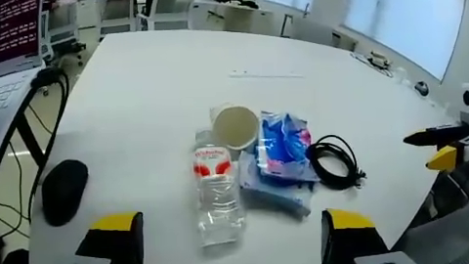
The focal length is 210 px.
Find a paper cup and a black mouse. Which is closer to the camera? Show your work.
Paper cup: pixel (234, 122), depth ≈ 30.7 cm
Black mouse: pixel (64, 183), depth ≈ 20.0 cm
Compare the depths: 20.0 < 30.7
Answer: black mouse
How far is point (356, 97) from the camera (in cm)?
66.4
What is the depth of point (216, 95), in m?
0.49
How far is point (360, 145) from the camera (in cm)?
42.1
